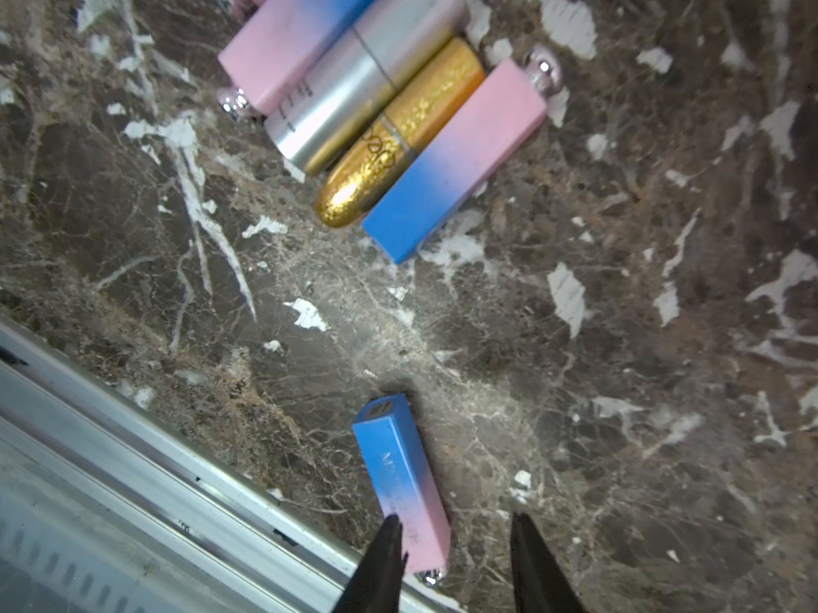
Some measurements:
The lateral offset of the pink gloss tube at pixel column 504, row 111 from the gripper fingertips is 15 mm right.
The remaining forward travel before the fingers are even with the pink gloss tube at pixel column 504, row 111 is 61 mm.
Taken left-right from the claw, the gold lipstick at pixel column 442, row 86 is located 5 mm left.
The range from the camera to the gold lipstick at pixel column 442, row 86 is 112 mm.
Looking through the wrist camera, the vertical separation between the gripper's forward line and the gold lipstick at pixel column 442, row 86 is 98 mm up.
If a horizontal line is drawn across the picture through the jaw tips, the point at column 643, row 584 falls below it.
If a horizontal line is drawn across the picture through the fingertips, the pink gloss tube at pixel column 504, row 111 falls above it.
